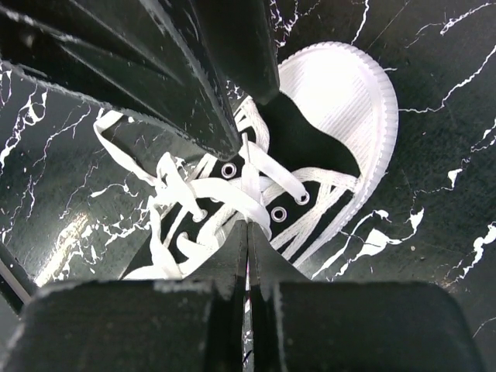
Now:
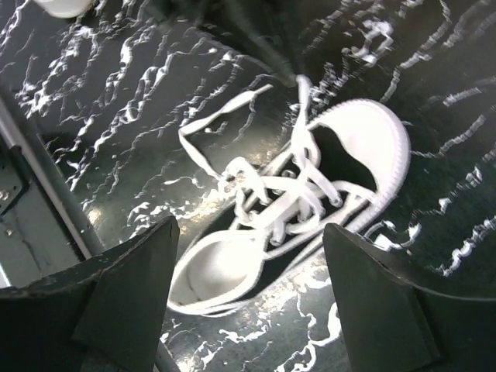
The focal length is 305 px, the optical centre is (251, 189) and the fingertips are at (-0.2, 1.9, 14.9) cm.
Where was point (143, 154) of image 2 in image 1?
[59, 162]
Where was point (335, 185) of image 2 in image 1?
[299, 175]
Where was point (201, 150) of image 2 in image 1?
[127, 148]
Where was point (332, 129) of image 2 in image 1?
[286, 94]
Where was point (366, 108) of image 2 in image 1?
[333, 56]
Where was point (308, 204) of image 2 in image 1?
[262, 210]
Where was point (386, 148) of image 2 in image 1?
[366, 110]
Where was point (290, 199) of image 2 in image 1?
[228, 210]
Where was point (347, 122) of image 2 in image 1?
[306, 82]
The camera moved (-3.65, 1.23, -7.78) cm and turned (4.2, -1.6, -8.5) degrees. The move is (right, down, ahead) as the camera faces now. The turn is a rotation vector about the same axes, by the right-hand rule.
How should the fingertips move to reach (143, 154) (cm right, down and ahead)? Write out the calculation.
Match in image 1: (59, 162)
Lens distortion: small
Corrected for the turn = (59, 162) rotated by (-4.2, 1.6, 8.5) degrees = (76, 158)
Disparity in x = 76 - 143 = -67 px
Pixels from centre = 76 - 251 = -175 px
Depth = (focal length * move right - pixels from centre * move ahead) / disparity = (305 * (-3.65) - (-175) * (-7.78)) / (-67) = (-1113.25 - 1361.5) / (-67) = -2474.75 / (-67) = 36.9 cm
Right of the camera = (x - centre x) * depth / focal length = (143 - 251) * 36.9 / 305 = -13.1 cm
Down from the camera = (y - centre y) * depth / focal length = (154 - 189) * 36.9 / 305 = -4.2 cm
From the fingertips = (right, down, depth) - fingertips = (-13.1, -4.2, 36.9) - (-0.2, 1.9, 14.9) = (-12.9, -6.1, 22.0) cm
Between the fingers? no
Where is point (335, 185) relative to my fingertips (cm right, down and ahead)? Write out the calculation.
Match in image 1: (299, 175)
Lens distortion: small
Corrected for the turn = (299, 175) rotated by (-4.2, 1.6, 8.5) degrees = (308, 205)
Disparity in x = 308 - 335 = -27 px
Pixels from centre = 308 - 251 = 57 px
Depth = (focal length * move right - pixels from centre * move ahead) / disparity = (305 * (-3.65) - 57 * (-7.78)) / (-27) = (-1113.25 - (-443.46)) / (-27) = -669.79 / (-27) = 24.8 cm
Right of the camera = (x - centre x) * depth / focal length = (335 - 251) * 24.8 / 305 = 6.8 cm
Down from the camera = (y - centre y) * depth / focal length = (185 - 189) * 24.8 / 305 = -0.3 cm
From the fingertips = (right, down, depth) - fingertips = (6.8, -0.3, 24.8) - (-0.2, 1.9, 14.9) = (7.0, -2.2, 9.9) cm
Between the fingers? no
